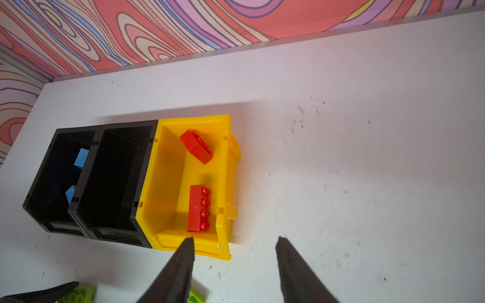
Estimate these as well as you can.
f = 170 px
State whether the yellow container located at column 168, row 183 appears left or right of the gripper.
Left
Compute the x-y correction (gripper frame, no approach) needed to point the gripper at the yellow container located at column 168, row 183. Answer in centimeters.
Left 10.1 centimeters; down 8.1 centimeters
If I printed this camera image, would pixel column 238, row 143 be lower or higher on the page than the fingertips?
Higher
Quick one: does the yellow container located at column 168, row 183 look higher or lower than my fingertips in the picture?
Higher
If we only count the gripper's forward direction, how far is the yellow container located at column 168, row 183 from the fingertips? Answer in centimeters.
Roughly 16.2 centimeters
